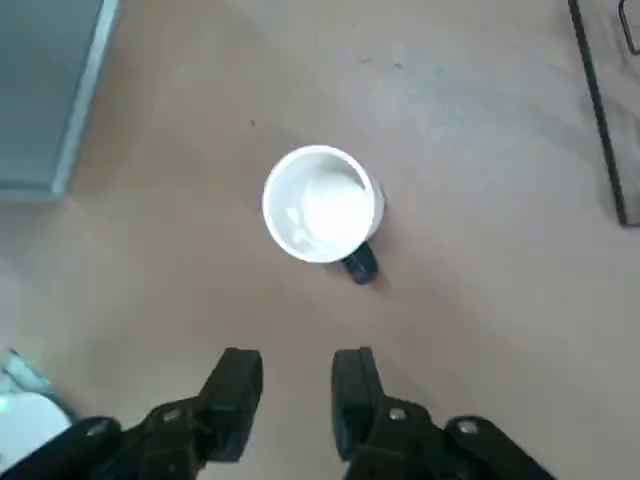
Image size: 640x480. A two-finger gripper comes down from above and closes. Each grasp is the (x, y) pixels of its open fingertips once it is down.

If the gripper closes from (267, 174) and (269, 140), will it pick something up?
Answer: No

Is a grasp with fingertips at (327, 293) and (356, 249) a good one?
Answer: No

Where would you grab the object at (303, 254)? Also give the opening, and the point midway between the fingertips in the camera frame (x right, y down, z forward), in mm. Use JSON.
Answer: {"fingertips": [[327, 174], [328, 139]], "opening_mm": 31, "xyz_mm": [5, -77, 341]}

